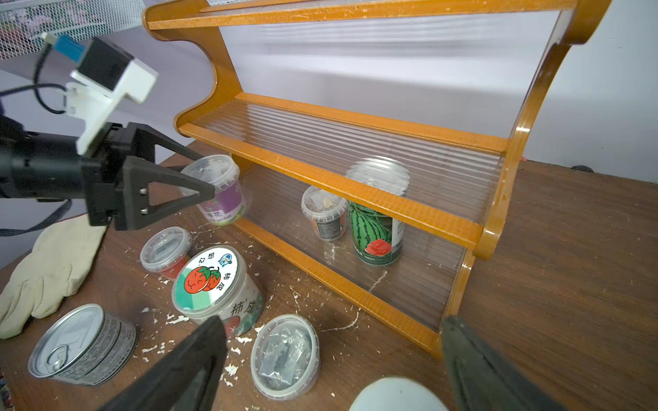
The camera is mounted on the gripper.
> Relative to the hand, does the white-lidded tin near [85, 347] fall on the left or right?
From what I can see, left.
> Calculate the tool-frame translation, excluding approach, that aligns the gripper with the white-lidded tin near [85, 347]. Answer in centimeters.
The alignment correction needed for the white-lidded tin near [85, 347] in the end effector's frame is 28.2 cm to the left and 17.1 cm down.
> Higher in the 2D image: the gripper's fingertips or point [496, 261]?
Point [496, 261] is higher in the 2D image.
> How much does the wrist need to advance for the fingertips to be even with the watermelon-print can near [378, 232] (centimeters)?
About 16.8 cm.
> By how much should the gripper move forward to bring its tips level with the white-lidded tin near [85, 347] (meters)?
Around 0.100 m forward.
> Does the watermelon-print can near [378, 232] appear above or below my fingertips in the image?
In the image, the watermelon-print can near [378, 232] is above the fingertips.
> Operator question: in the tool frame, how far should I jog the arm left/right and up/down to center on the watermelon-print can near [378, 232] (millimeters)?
Go 55 mm to the right and 67 mm down.
